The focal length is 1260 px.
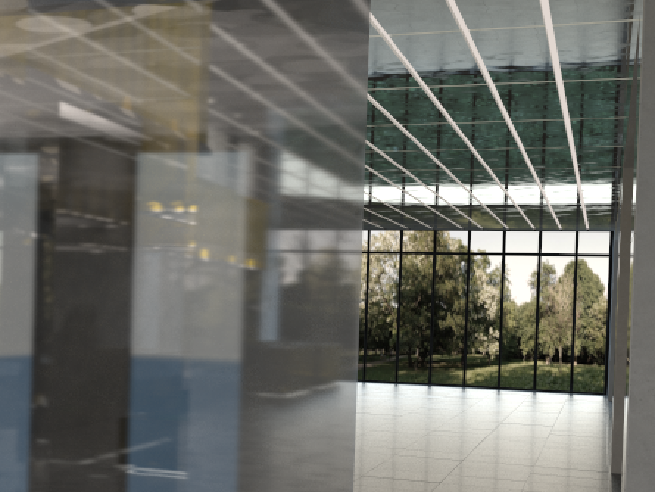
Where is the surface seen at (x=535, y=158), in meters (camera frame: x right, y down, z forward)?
(3.96, -1.71, 27.60)

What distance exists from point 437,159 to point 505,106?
7.01m

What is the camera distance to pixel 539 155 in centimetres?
2711

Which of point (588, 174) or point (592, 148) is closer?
point (592, 148)

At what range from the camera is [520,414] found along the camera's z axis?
37391 mm

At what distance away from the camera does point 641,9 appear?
39.1 feet

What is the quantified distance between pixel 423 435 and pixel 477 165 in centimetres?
600

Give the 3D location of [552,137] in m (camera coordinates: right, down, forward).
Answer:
(3.80, -1.87, 24.48)

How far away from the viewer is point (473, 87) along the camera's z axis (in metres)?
19.2

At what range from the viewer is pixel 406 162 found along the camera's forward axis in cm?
2844

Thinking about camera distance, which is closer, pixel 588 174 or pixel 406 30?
pixel 406 30

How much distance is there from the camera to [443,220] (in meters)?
45.4

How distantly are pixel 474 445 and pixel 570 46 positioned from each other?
13014mm

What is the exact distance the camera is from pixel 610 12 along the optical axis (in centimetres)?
1464

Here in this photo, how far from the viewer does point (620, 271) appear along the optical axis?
2435 cm

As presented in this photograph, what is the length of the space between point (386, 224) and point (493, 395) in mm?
7166

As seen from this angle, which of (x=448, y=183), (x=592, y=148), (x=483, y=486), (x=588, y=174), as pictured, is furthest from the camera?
(x=448, y=183)

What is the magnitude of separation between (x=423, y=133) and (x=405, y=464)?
590 cm

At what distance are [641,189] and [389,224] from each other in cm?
3723

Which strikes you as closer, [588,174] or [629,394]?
[629,394]

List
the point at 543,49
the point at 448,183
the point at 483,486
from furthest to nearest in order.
the point at 448,183, the point at 483,486, the point at 543,49

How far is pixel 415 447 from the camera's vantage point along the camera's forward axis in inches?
1048

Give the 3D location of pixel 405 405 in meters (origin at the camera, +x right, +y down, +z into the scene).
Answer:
(2.14, 4.70, 38.53)
